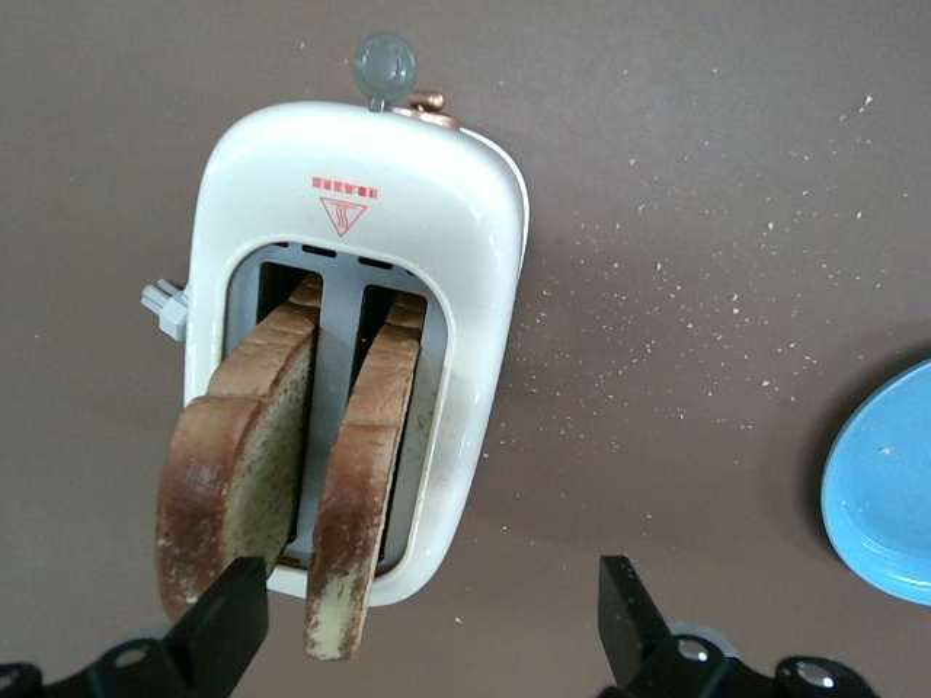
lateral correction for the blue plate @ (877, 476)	right
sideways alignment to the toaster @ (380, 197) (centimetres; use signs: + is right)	-2.2
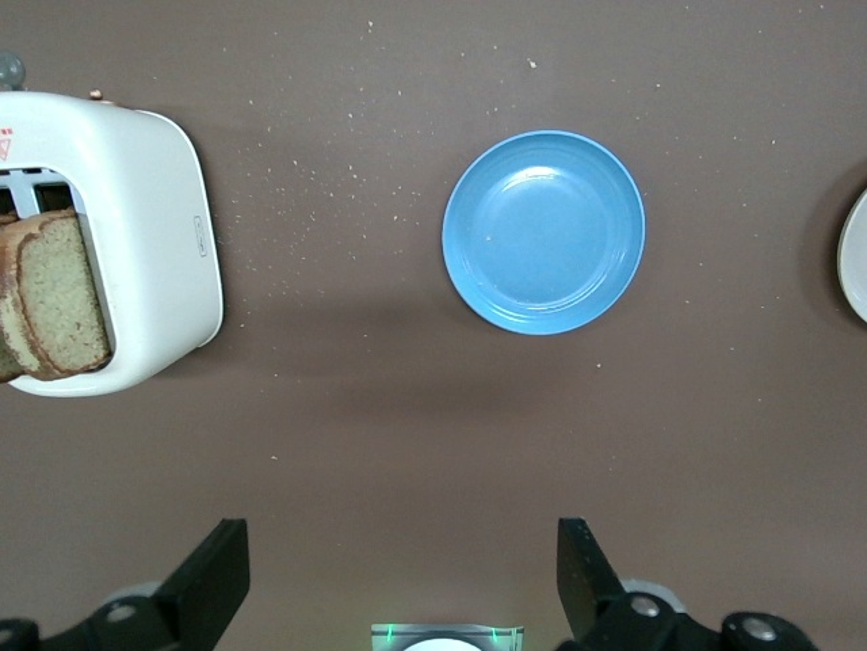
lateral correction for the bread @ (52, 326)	left
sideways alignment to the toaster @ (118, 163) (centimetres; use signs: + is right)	-22.0
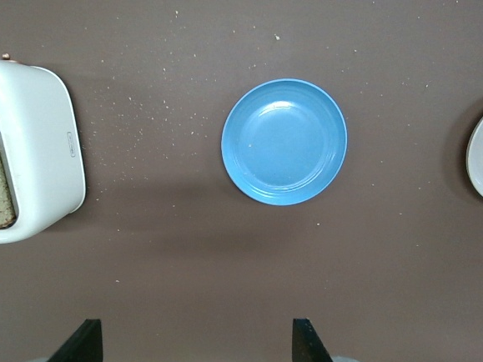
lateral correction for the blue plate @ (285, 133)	right
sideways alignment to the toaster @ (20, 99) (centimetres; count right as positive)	-22.0
